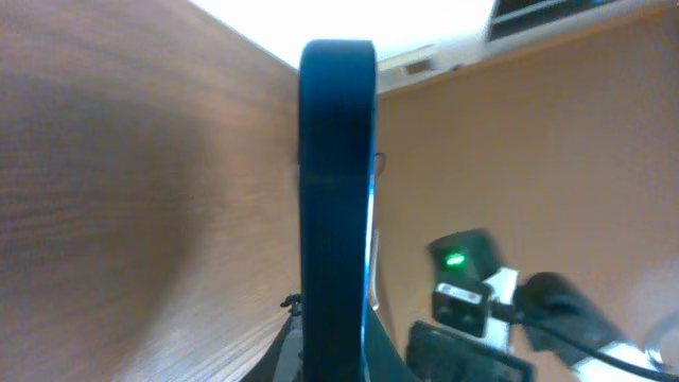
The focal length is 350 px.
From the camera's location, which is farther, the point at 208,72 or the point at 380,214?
the point at 380,214

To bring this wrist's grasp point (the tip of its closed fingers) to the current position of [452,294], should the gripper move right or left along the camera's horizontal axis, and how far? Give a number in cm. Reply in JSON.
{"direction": "right", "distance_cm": 9.4}

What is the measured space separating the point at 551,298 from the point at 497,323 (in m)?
0.079

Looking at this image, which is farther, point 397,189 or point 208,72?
point 397,189

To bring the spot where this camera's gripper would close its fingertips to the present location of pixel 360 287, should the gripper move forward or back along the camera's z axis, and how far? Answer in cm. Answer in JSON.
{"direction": "back", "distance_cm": 3.9}

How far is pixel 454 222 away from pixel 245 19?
67.9cm

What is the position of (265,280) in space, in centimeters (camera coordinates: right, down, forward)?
(-9.2, 10.9, 42.3)

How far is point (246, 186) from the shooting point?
1.399 ft

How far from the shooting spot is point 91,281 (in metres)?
0.231

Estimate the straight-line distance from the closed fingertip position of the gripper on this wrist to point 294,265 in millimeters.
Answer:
413

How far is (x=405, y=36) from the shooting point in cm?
63.0

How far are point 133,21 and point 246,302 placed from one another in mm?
299

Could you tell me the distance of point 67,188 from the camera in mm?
229

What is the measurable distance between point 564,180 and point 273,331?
0.771m

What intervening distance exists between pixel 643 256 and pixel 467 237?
2.354ft

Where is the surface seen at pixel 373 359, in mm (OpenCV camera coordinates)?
(6, 30, 62)

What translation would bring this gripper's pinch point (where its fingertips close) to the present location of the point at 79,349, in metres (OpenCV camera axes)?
(-0.164, 0.066, 0.120)

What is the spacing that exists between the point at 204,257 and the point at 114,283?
93 mm

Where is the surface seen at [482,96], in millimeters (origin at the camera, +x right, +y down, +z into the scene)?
(363, -245, 879)

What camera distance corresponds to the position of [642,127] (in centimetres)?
78.3

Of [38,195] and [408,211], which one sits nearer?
[38,195]

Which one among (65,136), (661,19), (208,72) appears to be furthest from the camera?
(661,19)

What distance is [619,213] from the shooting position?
0.793 metres

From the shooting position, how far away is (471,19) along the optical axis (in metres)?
0.625

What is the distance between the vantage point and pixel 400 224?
36.55 inches

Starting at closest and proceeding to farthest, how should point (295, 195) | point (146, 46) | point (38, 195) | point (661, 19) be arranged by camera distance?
point (38, 195) < point (146, 46) < point (295, 195) < point (661, 19)

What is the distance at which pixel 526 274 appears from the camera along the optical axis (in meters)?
0.842
